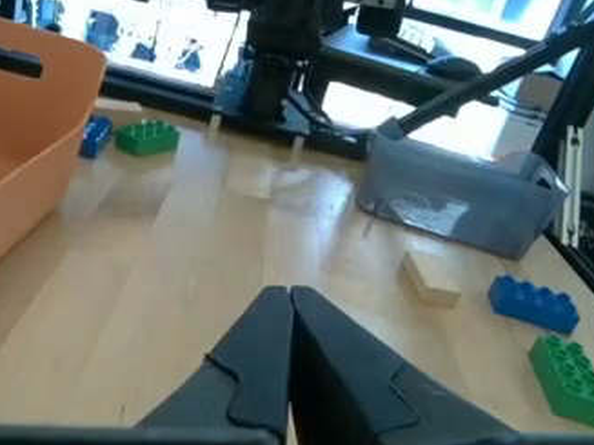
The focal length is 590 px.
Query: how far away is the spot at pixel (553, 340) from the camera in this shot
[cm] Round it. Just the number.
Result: 45
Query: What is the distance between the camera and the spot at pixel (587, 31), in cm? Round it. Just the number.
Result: 69
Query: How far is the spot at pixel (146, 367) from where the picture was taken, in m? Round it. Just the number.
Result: 0.32
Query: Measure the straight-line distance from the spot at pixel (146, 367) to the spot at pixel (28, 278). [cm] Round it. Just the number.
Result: 10
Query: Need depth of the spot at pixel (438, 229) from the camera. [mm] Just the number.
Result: 607
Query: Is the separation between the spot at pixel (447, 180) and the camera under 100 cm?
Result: Yep
